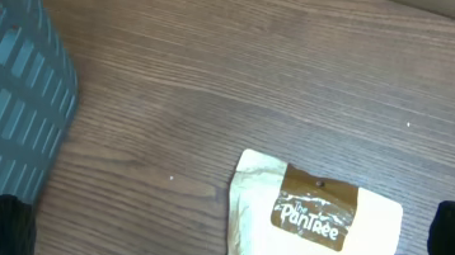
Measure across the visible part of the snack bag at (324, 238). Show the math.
Real span: about 14.8 cm
Endpoints: (229, 225), (395, 249)
Span in the image = sqrt((395 - 229)^2 + (249 - 225)^2) = 168 px
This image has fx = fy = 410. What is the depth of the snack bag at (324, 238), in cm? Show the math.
Depth = focal length * real span / span in the image = 410 * 14.8 / 168 = 36.1 cm
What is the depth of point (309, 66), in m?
0.434
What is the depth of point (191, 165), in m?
0.396
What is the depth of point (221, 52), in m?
0.438
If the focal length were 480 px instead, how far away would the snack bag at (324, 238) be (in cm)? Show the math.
Depth = focal length * real span / span in the image = 480 * 14.8 / 168 = 42.3 cm
